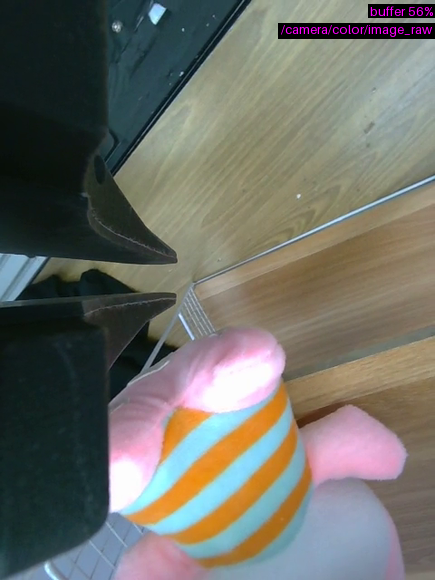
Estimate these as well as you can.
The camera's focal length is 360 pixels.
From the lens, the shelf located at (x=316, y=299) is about 418 millimeters away.
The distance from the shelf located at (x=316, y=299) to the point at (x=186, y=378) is 311 millimeters.
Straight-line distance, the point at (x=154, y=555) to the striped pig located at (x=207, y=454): 49 millimeters.
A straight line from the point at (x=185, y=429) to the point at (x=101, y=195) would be 92 millimeters long.
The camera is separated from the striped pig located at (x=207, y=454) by 131 millimeters.
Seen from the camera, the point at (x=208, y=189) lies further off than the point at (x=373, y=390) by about 222 millimeters.
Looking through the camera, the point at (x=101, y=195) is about 75 millimeters away.
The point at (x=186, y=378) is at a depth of 136 millimeters.
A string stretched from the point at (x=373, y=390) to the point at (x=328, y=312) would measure 251 millimeters.
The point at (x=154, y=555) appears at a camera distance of 138 millimeters.
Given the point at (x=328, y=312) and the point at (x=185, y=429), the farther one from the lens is the point at (x=328, y=312).
